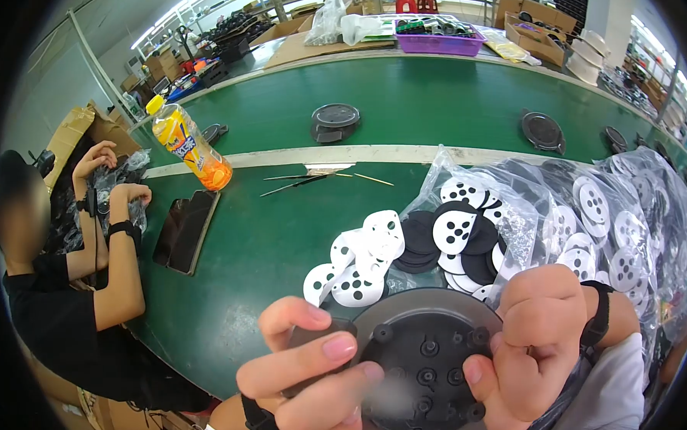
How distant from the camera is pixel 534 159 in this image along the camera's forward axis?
26.3 centimetres

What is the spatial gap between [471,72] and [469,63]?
3.9cm

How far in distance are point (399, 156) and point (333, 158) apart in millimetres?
108

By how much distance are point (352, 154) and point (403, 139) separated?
0.329 metres

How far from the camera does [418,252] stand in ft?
0.878

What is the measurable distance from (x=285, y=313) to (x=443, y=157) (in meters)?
0.249

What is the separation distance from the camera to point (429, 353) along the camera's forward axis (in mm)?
90

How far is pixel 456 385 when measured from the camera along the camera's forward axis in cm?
7.6

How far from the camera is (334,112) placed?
1.392 ft

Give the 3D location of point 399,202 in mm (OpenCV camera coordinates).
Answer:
(75, -17, 315)

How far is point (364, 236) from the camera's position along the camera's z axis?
0.929 feet

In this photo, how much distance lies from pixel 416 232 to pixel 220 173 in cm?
34.6

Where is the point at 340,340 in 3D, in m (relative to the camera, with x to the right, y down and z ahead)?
(-0.002, 0.049, 0.084)

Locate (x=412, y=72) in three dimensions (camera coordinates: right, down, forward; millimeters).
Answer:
(213, -448, 625)

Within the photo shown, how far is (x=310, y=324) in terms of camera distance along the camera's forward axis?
9.1 cm

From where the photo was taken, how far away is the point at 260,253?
0.319 meters

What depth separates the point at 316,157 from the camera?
392mm

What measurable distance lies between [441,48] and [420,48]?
0.058 metres
